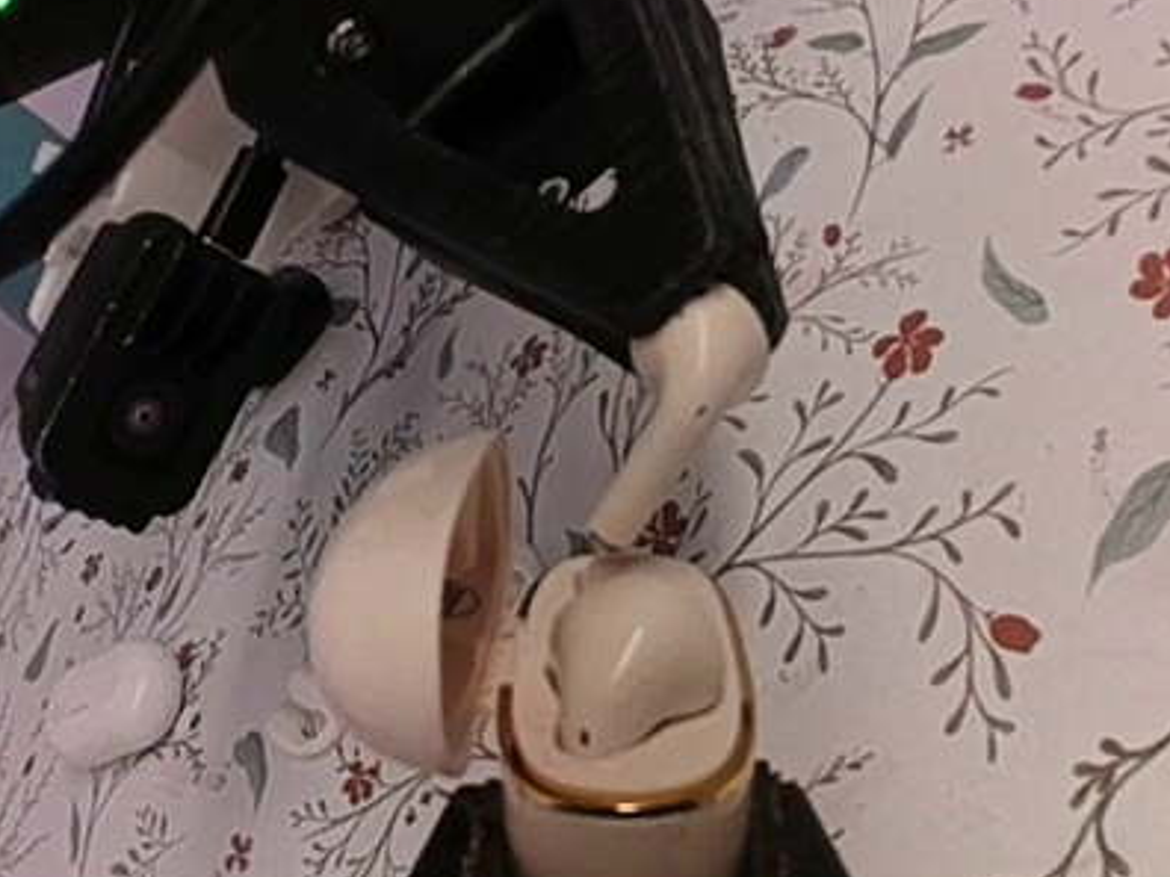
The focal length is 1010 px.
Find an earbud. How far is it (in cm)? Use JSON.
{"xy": [636, 654], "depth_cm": 7.8}
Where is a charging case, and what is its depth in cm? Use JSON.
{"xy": [621, 840], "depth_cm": 7.2}
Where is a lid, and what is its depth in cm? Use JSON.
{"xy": [412, 574], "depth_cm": 8.1}
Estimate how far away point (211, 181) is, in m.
0.173
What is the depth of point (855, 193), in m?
0.273
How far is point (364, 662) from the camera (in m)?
0.078
